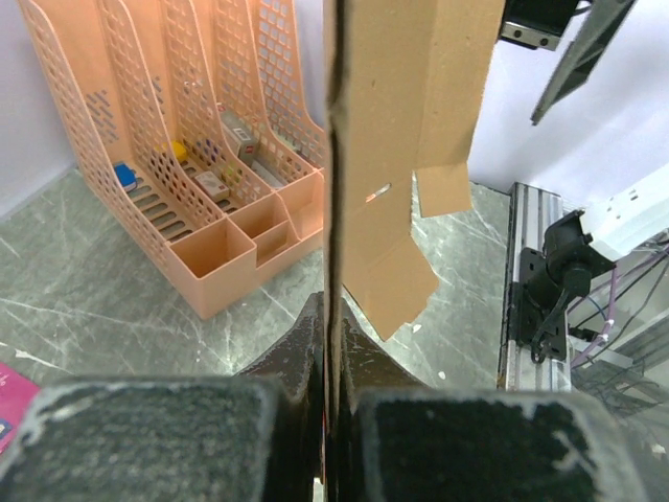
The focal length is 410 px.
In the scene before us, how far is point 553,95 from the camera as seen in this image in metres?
0.264

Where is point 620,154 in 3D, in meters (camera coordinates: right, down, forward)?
(0.514, -0.178, 0.726)

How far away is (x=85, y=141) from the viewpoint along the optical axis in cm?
52.0

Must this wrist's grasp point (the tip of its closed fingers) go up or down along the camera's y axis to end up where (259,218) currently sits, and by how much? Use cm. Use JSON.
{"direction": "up", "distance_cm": 6.8}

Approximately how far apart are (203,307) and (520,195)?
633 millimetres

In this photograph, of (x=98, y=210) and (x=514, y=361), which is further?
(x=98, y=210)

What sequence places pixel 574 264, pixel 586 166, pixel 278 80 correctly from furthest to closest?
pixel 586 166
pixel 278 80
pixel 574 264

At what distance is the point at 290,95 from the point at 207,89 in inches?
6.13

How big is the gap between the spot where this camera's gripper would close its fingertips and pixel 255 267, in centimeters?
39.0

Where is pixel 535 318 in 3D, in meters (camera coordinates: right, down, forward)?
(0.297, 0.095, 0.599)

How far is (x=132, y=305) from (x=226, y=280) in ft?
0.429

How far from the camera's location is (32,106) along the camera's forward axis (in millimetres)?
559

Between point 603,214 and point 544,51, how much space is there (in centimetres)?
31.5

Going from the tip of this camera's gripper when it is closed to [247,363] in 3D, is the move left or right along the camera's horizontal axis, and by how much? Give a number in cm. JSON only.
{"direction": "left", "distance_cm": 10.5}

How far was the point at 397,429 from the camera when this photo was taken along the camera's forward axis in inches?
1.28

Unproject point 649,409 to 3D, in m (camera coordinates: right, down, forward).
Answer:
(0.767, 0.378, 0.982)

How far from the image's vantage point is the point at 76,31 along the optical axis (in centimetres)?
49.2

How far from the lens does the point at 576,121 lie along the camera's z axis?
71.0 centimetres

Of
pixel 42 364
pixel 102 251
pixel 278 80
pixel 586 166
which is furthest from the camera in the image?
pixel 586 166

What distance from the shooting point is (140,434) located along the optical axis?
0.106 feet

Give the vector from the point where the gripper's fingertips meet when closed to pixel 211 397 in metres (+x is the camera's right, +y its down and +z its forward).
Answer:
(-0.012, -0.007, -0.115)

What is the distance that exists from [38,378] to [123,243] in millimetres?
201

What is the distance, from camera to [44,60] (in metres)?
0.471

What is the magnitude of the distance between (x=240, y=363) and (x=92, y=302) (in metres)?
0.204

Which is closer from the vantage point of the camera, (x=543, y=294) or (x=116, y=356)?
(x=116, y=356)

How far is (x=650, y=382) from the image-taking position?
100.3 centimetres

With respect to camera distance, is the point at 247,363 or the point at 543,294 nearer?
the point at 247,363
